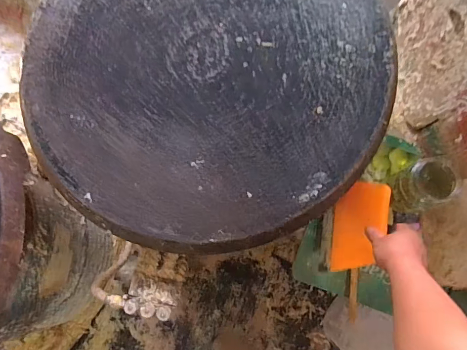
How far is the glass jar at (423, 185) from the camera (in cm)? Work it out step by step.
Opposite edges: (389, 183), (457, 183)
True size: about 13.4 cm
Size in the image = 457 - 389 = 68 px
Focal length: about 350 px
Distance from the camera = focal length * true size / size in the image = 350 * 13.4 / 68 = 69.0 cm
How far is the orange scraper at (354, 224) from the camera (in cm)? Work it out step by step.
Opposite edges: (361, 181), (351, 270)
True size: about 17.3 cm
Size in the image = sqrt((361 - 351)^2 + (270 - 181)^2) = 90 px
Distance from the camera = focal length * true size / size in the image = 350 * 17.3 / 90 = 67.3 cm
